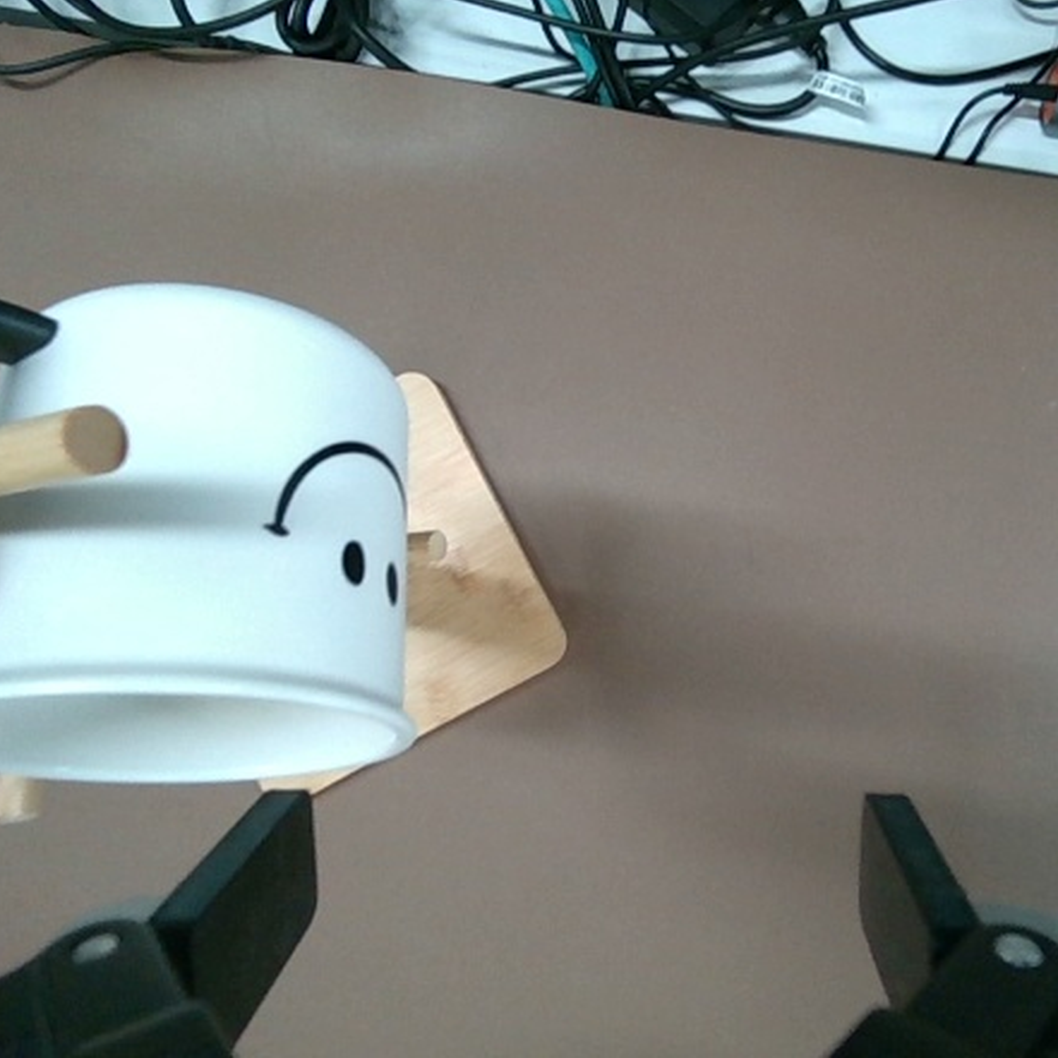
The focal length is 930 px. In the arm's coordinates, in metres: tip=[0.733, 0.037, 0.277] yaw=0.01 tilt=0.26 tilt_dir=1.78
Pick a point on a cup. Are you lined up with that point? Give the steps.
Cup: pixel (183, 615)
Spot straight below the gripper: (659, 721)
Error right in the image ≈ -0.067 m
Error up in the image ≈ 0.042 m
Image right, in the arm's axes = (cos(yaw), sin(yaw)) = (cos(0.01), sin(0.01)) = (1.000, 0.010)
Image up, in the arm's axes = (-sin(yaw), cos(yaw)) = (-0.010, 1.000)
Move = error right × image right + error up × image up = -0.067 × (1.000, 0.010) + 0.042 × (-0.010, 1.000) = (-0.067, 0.041) m
Target = tip + move = (0.733, 0.037) + (-0.067, 0.041) = (0.666, 0.078) m
Length of the move = √((-0.067)² + 0.041²) = 0.079 m
Lined up (within 0.02 m)? 0.079 ≥ 0.02, so no
